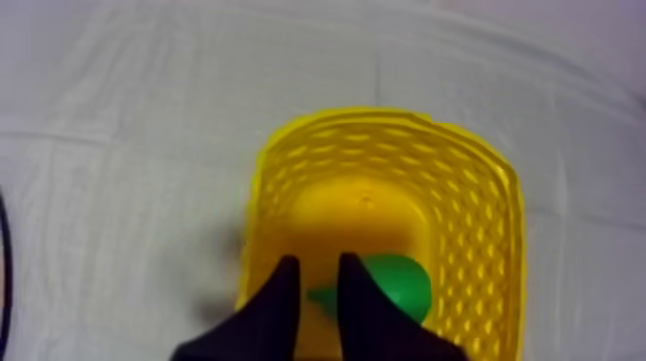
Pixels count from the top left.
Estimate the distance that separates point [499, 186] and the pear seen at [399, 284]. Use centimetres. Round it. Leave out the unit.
10
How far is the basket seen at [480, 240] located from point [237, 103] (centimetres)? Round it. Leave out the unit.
23
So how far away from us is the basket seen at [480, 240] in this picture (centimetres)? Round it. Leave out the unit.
27
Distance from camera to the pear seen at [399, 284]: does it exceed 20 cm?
Yep
